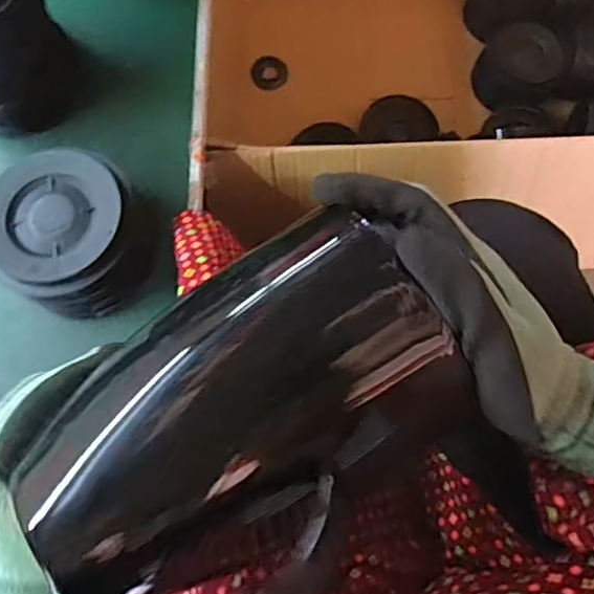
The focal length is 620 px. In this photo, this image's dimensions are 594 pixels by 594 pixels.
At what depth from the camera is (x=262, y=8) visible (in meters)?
0.99

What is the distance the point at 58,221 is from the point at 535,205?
49.0 cm

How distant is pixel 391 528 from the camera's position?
1.512 feet

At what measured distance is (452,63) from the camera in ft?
3.26

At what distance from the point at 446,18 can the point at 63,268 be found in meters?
0.80

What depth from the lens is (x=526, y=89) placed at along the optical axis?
3.090 ft

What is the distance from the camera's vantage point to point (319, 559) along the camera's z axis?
0.43 metres

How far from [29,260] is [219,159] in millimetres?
233

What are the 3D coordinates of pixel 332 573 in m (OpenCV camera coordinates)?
(0.024, 0.177, 0.426)

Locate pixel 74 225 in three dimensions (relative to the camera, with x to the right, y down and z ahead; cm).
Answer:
(-17.3, -5.8, 49.5)

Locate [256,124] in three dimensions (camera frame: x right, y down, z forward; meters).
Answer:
(-0.067, -0.291, 1.017)

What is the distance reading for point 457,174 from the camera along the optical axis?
2.133 feet

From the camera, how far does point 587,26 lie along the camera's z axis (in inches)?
35.41

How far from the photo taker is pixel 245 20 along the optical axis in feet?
3.22

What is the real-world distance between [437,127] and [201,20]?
46.4cm

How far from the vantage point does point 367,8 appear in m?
1.00

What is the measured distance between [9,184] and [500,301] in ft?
1.32
